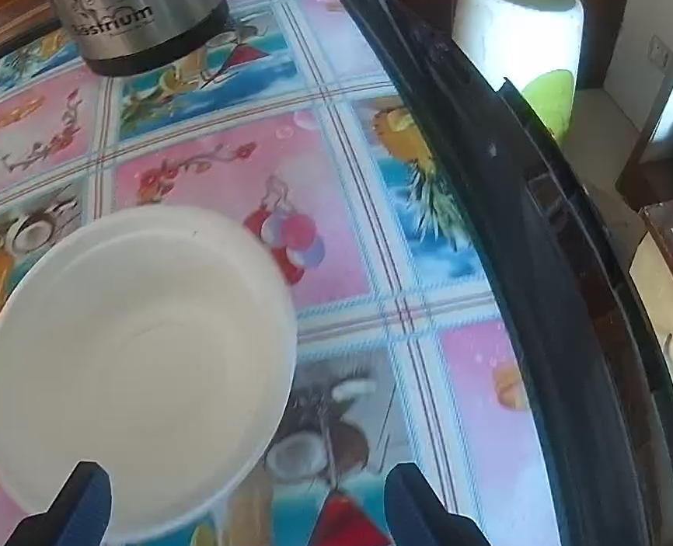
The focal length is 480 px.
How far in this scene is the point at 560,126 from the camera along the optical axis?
3.490 ft

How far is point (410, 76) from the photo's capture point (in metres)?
0.275

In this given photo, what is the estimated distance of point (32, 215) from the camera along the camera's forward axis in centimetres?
25.6

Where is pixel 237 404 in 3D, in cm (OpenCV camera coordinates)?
(-3.9, 5.2, 18.3)

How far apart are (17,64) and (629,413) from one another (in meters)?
0.542

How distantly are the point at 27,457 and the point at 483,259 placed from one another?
20.7cm

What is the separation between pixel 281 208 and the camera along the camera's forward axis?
23.5 cm

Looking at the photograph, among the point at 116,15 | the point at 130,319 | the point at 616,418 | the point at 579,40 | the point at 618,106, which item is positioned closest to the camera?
the point at 616,418

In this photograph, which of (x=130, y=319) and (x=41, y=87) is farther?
(x=41, y=87)

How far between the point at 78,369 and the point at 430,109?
0.750ft

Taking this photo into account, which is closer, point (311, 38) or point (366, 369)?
point (366, 369)

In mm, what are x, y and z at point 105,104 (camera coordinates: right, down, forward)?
(-159, -128, 302)

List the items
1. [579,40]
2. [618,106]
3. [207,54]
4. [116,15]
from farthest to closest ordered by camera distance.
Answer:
[618,106], [579,40], [207,54], [116,15]

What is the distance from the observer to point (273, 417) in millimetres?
138

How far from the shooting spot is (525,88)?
36.68 inches

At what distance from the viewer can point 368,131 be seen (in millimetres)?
257

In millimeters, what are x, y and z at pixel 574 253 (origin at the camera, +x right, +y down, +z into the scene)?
(116, -13, 213)

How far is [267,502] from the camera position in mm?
167

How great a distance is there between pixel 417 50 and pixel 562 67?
0.797 m

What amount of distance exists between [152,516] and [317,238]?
0.142 meters

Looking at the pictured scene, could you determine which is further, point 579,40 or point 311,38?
point 579,40

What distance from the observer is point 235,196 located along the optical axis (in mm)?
242

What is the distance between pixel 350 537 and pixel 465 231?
14.2cm
